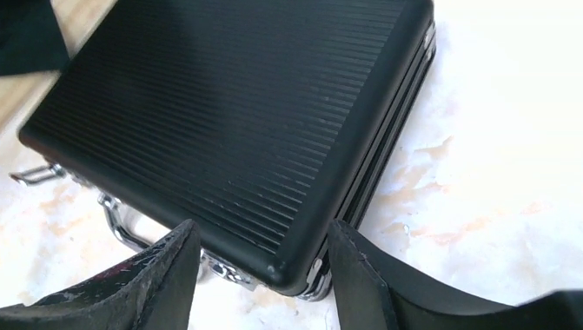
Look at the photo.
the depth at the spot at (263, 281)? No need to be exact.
It's about 20 cm away.
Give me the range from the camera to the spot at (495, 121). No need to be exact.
Estimated at 26 cm.
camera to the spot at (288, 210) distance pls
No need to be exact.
20 cm.
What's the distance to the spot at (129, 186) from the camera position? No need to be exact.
Looks like 25 cm.
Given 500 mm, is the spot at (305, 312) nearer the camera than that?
yes
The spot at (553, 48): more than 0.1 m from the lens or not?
yes
